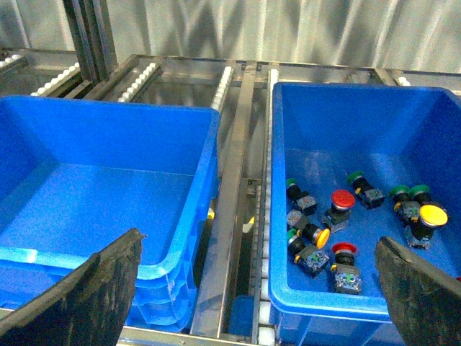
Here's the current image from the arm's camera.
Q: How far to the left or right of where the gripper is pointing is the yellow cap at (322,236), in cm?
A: Right by 14.7 cm.
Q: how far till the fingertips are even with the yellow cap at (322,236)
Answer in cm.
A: 29.2 cm.
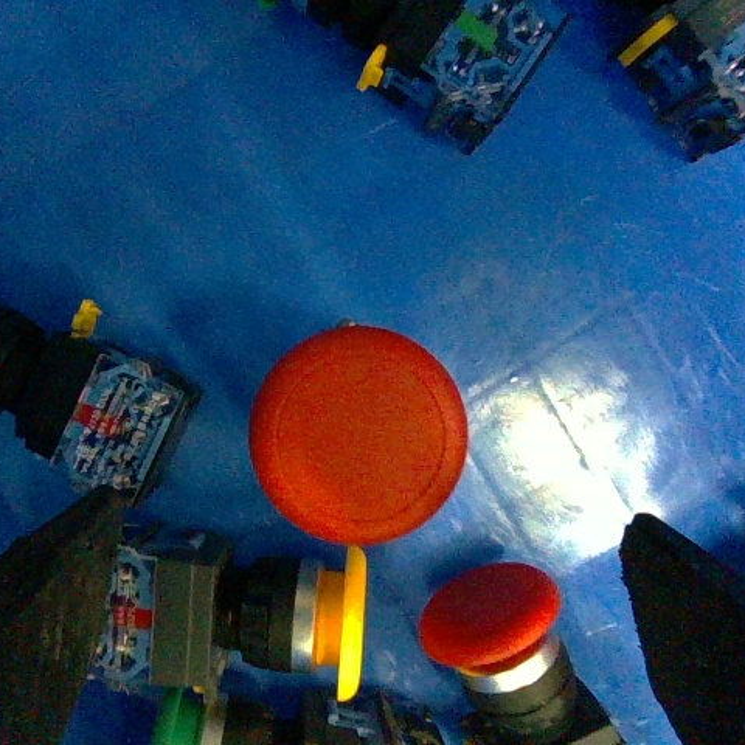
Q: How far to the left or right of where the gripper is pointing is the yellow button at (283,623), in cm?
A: Left by 1.6 cm.
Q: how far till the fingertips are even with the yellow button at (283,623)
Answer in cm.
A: 2.6 cm.
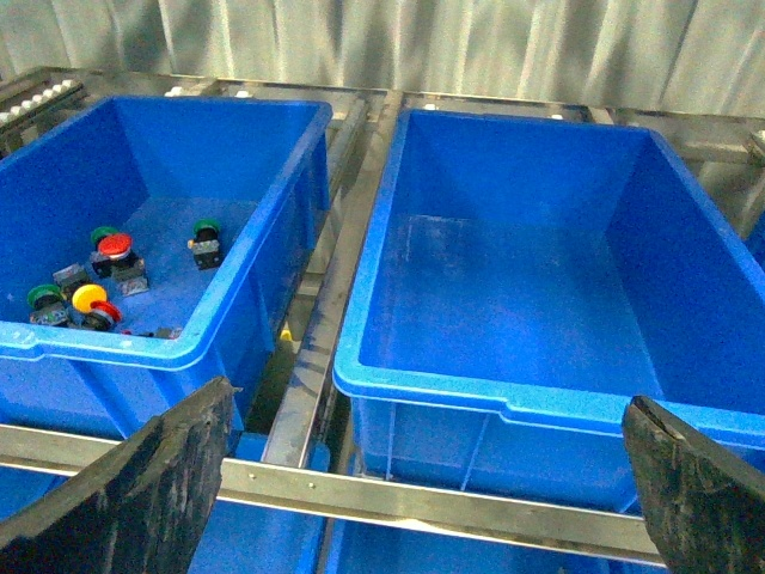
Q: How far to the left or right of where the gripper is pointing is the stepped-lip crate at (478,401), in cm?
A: Right by 5.5 cm.
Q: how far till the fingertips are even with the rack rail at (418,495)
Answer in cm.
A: 18.7 cm.
